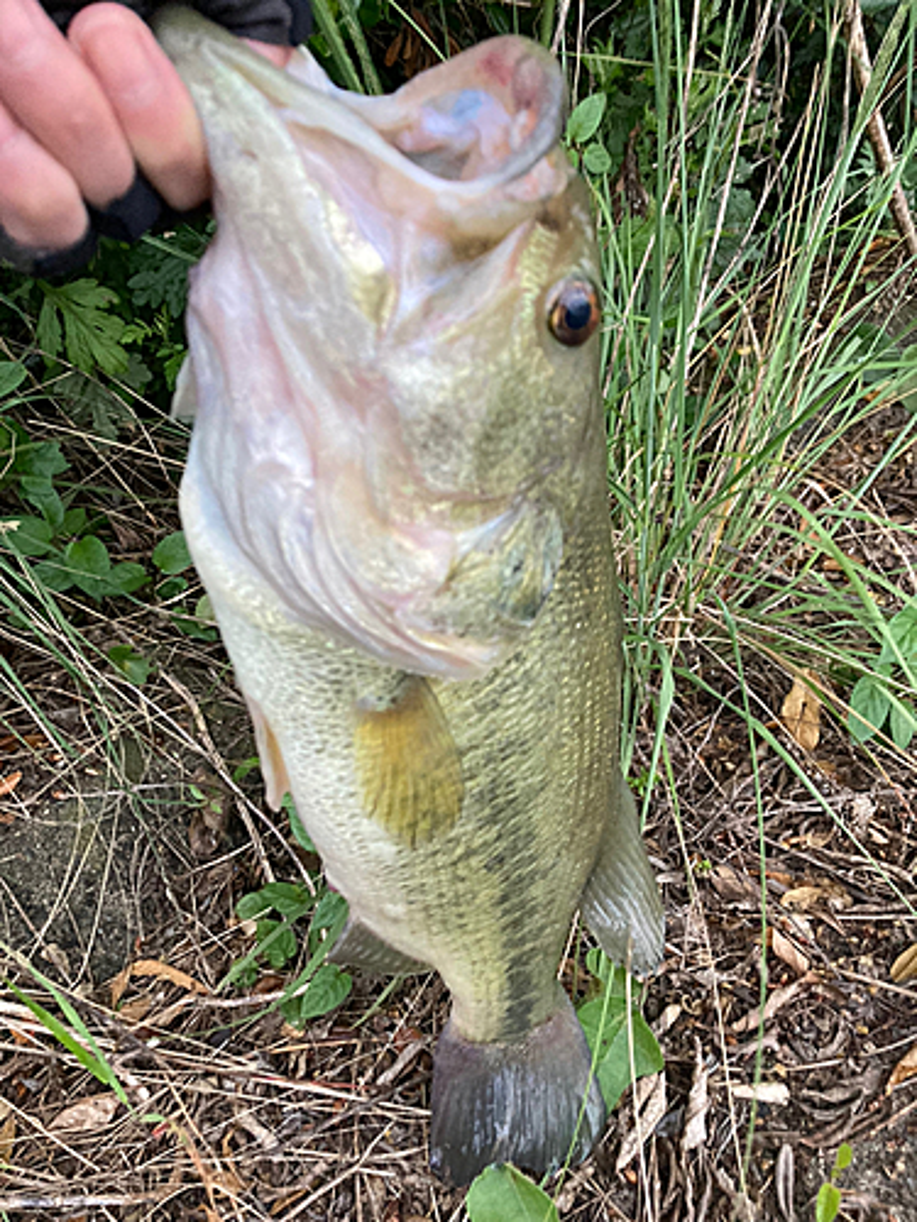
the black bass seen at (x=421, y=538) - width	0.104 meters.
